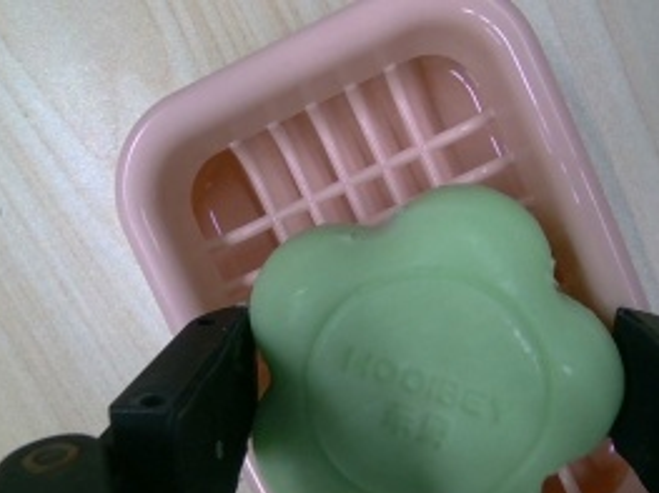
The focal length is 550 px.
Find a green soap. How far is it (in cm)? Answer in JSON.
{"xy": [437, 376], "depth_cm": 7.1}
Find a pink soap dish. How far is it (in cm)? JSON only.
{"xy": [176, 151], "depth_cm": 10.4}
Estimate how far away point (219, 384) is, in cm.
7.2
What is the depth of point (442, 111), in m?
0.12
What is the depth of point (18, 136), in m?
0.14
